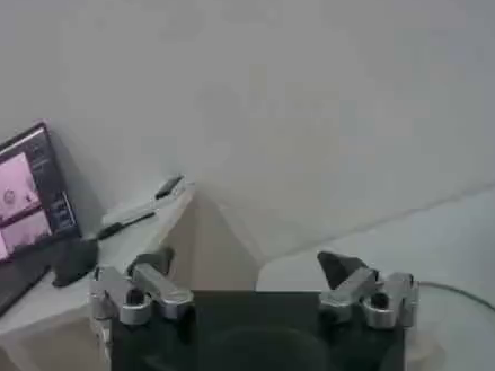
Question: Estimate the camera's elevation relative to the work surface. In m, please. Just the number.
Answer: 0.362

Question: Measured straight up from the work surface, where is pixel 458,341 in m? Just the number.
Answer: 0.000

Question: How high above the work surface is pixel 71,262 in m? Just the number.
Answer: 0.228

